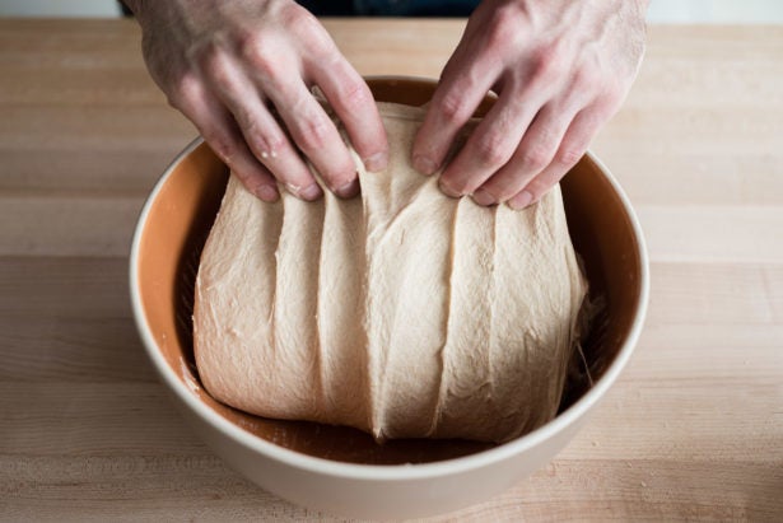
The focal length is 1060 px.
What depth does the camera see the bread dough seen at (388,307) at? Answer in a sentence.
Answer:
The z-distance from the camera to the bread dough seen at (388,307) is 55.3 cm.
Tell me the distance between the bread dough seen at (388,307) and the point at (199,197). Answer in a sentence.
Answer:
The straight-line distance between the bread dough seen at (388,307) and the point at (199,197) is 14.9 cm.
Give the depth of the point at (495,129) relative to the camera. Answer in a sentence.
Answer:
In this image, the depth of the point at (495,129) is roughly 55.7 cm.
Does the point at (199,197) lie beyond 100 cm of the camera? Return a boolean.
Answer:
false
